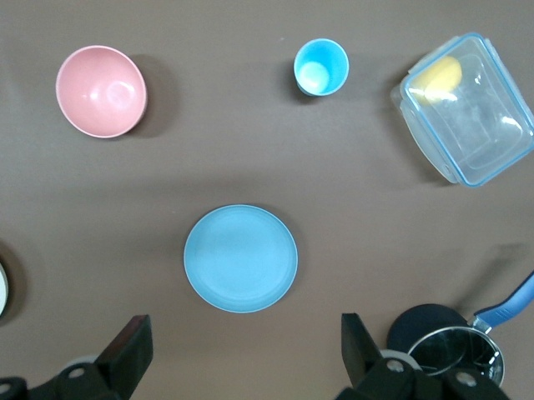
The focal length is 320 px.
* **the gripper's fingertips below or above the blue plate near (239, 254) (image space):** below
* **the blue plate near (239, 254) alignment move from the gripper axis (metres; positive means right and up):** [-0.04, -0.09]
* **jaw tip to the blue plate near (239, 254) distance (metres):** 0.43
